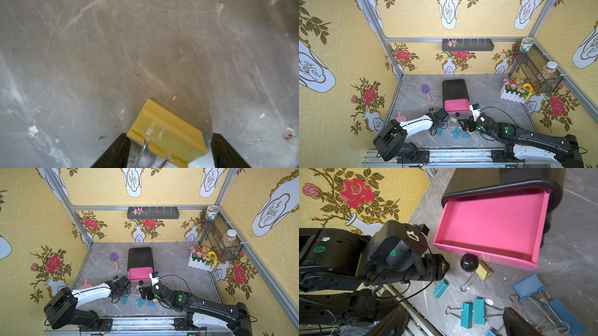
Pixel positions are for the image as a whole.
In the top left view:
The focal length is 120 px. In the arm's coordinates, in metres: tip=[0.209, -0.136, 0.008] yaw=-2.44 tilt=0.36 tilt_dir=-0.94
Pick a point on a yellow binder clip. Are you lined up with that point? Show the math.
Yellow binder clip: pixel (166, 133)
Going straight down, the gripper lands at: (168, 140)
Offset right in the image ≈ -0.003 m
Offset up in the image ≈ 0.010 m
Image right, in the arm's axes = (cos(yaw), sin(yaw)) = (cos(-2.44), sin(-2.44)) = (-0.764, -0.645)
Image up, in the arm's axes = (-sin(yaw), cos(yaw)) = (0.645, -0.764)
Move = offset right * image right + offset up * image up = -0.003 * (-0.764, -0.645) + 0.010 * (0.645, -0.764) = (0.009, -0.006) m
Goal = tip + move = (0.209, -0.136) + (0.009, -0.006) = (0.218, -0.142) m
Length of the move = sqrt(0.009^2 + (-0.006)^2) = 0.011 m
Lined up (within 0.02 m)? 0.011 < 0.02, so yes
